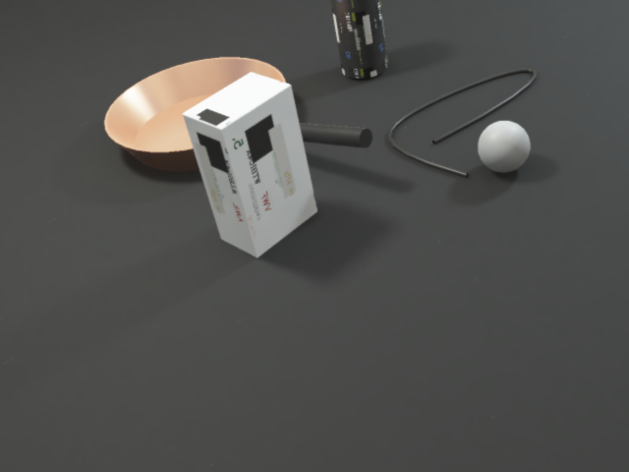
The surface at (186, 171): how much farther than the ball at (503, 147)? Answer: By about 15.3 cm.
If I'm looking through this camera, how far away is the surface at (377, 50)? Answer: 110.2 cm.
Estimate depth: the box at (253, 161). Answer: 80.8 cm from the camera.
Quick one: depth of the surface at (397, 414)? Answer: Looks like 66.9 cm.
